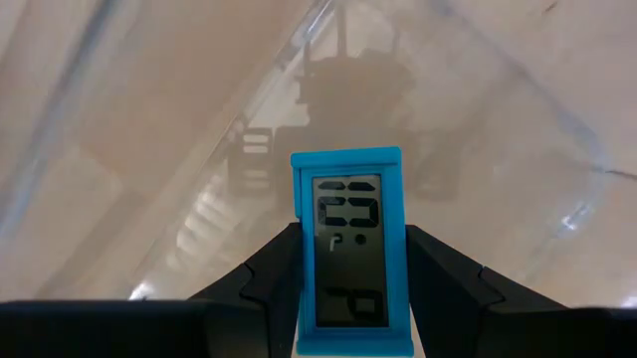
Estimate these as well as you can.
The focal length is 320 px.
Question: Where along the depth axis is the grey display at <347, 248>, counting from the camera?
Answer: 0.096 metres

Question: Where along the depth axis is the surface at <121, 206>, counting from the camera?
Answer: 0.147 metres

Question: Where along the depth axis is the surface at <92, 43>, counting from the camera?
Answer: 0.129 metres

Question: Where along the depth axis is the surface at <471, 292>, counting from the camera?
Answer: 0.063 metres

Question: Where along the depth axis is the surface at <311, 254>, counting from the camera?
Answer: 0.096 metres

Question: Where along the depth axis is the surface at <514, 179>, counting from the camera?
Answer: 0.139 metres

